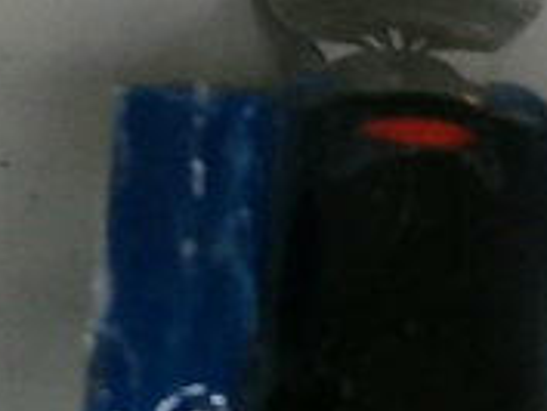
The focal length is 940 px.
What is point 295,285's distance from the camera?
0.075 m

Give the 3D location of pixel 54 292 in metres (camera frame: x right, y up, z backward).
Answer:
(-0.028, -0.011, -0.117)

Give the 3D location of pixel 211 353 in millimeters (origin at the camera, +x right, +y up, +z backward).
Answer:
(-5, -11, -70)

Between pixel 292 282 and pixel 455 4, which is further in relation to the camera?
pixel 455 4

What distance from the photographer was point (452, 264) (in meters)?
0.073

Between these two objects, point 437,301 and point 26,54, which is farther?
point 26,54

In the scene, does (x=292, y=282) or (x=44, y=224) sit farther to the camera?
(x=44, y=224)

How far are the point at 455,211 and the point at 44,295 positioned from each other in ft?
0.198

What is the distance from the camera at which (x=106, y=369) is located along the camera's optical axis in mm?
70

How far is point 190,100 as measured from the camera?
69mm

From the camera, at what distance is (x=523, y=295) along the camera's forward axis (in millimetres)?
72

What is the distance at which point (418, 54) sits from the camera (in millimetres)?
108

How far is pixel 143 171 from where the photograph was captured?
69 millimetres

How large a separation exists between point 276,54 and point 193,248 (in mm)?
58

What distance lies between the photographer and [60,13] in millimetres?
124

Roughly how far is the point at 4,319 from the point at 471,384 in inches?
2.69

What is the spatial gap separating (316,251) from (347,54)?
0.039 metres

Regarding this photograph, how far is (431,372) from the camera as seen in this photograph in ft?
0.223

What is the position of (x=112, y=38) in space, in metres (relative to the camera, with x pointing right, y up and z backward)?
(-0.021, 0.022, -0.123)

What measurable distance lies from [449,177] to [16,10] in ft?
0.228

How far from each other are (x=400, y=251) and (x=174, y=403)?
21 millimetres
